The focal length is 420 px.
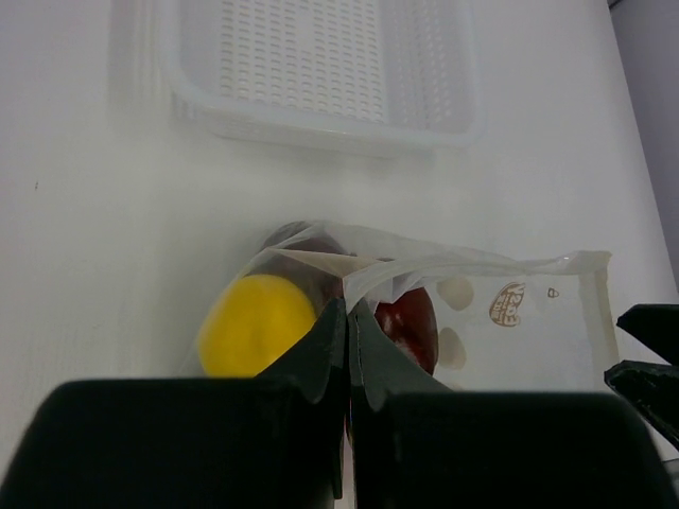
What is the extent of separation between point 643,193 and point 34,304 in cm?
72.8

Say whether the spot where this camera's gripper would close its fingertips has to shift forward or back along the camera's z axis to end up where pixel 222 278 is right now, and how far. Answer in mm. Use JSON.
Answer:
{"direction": "forward", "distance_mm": 197}

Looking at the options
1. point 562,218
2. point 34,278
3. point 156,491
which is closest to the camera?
point 156,491

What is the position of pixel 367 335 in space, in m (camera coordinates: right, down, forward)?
(0.006, 0.020, 0.105)

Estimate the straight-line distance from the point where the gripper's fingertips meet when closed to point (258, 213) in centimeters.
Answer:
24.2

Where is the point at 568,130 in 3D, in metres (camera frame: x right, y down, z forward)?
(0.304, -0.170, 0.560)

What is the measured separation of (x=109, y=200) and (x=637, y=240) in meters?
0.632

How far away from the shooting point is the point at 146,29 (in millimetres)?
373

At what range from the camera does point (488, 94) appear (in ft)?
1.705

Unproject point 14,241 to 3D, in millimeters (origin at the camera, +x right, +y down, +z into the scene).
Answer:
(-241, -10, 298)

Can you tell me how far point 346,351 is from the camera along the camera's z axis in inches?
3.84

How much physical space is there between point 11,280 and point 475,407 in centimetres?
35.9

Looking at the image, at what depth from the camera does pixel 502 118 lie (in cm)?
51.9

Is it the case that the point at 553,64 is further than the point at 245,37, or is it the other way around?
the point at 553,64

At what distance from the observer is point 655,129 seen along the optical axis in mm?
623

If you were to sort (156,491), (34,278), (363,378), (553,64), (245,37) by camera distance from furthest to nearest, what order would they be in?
1. (553,64)
2. (245,37)
3. (34,278)
4. (363,378)
5. (156,491)

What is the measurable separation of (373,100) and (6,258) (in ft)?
1.163

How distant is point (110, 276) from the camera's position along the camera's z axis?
31.6 centimetres

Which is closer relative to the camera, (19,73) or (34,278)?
(34,278)

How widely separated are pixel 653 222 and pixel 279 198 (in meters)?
0.537

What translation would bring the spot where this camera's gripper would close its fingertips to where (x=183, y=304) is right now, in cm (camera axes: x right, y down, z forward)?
(-13.0, 2.1, 18.1)

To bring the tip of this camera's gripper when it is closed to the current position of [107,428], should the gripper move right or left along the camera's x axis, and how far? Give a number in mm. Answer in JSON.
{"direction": "left", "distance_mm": 19}

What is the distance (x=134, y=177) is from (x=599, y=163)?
0.579 metres

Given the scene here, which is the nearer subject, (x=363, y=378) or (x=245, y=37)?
(x=363, y=378)

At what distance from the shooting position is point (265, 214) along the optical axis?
0.374 meters

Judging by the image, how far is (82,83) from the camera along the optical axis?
34.1cm

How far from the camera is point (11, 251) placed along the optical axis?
11.63 inches
